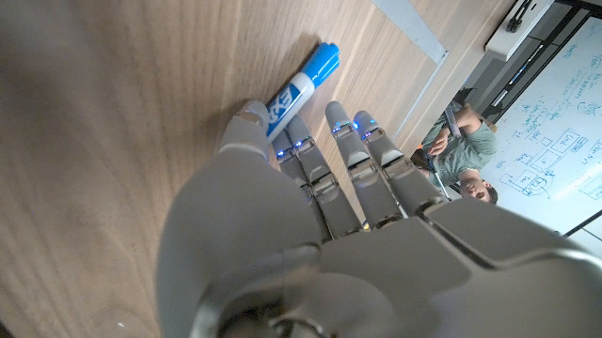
How far off is the point at (526, 210) from whoever took this picture?

approximately 1.60 m

From the camera, how far is the point at (523, 190)?

approximately 1.61 m

Distance, the point at (529, 177) to the point at (526, 210)?

approximately 0.23 m

Depth reading at the point at (529, 177)?

approximately 1.59 m

